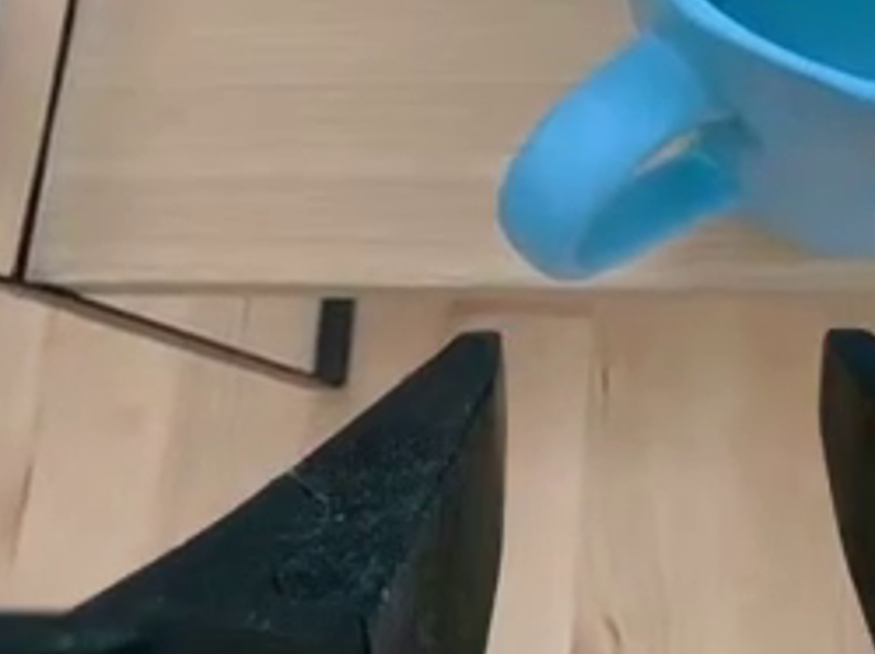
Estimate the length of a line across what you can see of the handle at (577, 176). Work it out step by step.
Real size ≈ 3.2 cm
Endpoints: (502, 214), (715, 107)
Size in pixels = sqrt((715 - 502)^2 + (214 - 107)^2) = 238 px
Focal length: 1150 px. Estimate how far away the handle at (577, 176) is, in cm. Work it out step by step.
Distance from the camera = focal length * real size / size in pixels = 1150 * 3.2 / 238 = 15.5 cm
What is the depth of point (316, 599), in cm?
5.9
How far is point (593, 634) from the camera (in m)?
0.341
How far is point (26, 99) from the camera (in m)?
0.254
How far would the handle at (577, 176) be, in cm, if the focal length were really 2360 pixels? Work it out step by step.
Distance from the camera = focal length * real size / size in pixels = 2360 * 3.2 / 238 = 31.7 cm
